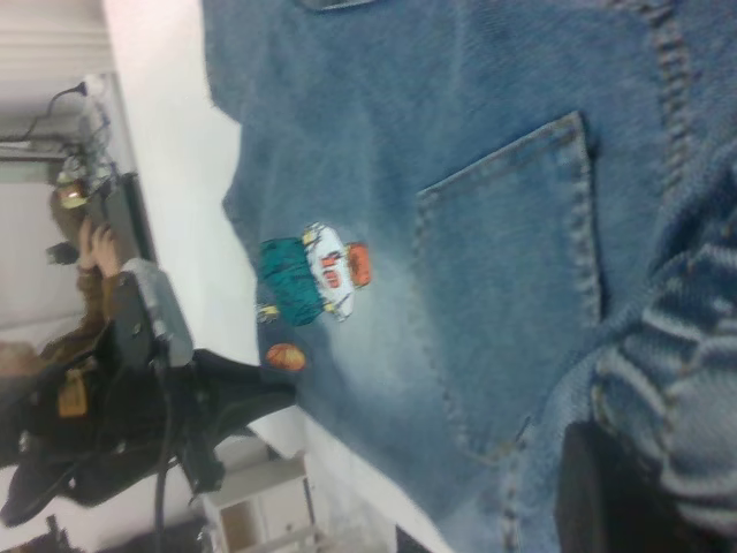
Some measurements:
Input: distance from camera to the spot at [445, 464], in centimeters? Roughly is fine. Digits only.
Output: 36
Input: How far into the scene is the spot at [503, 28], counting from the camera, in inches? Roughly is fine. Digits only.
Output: 10
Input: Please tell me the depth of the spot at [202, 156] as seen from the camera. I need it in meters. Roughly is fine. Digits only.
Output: 0.63
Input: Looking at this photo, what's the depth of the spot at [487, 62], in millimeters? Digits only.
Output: 254
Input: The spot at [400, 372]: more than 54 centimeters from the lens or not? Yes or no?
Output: no
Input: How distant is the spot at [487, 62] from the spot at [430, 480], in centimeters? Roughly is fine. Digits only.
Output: 22
